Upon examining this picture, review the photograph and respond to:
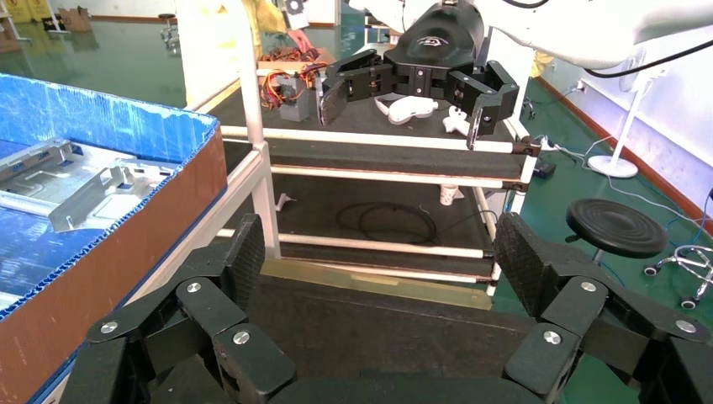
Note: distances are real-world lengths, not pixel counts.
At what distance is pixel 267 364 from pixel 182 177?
302 millimetres

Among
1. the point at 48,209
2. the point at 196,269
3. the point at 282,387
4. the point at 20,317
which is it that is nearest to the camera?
the point at 282,387

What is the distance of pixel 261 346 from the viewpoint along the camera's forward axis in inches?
3.22

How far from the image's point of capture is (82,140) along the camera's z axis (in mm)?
460

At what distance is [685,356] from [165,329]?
0.408 ft

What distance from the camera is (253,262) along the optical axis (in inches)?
5.58

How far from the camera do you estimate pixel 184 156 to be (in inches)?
17.81

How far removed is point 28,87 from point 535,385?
0.585m

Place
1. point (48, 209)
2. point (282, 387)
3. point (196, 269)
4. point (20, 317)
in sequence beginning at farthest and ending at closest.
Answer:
point (48, 209), point (20, 317), point (196, 269), point (282, 387)

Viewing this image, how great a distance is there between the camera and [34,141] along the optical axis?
1.535ft

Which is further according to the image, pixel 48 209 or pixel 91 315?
pixel 48 209

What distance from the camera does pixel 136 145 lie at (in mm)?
455

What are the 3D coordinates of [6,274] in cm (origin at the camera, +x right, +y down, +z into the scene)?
(-29.3, 5.7, 30.3)

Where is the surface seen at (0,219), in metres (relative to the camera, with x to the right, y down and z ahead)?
(-0.347, 0.012, 0.353)

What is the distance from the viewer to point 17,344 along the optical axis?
0.651 feet

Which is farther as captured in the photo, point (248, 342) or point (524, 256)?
point (524, 256)

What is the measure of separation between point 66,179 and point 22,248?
0.123m

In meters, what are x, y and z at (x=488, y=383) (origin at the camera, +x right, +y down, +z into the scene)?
(0.025, 0.033, 0.069)

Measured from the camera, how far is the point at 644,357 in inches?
3.72

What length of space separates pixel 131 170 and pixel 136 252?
18.5 cm

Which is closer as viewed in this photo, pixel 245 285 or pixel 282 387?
pixel 282 387

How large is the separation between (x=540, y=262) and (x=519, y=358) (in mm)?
51

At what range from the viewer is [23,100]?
44.0 cm
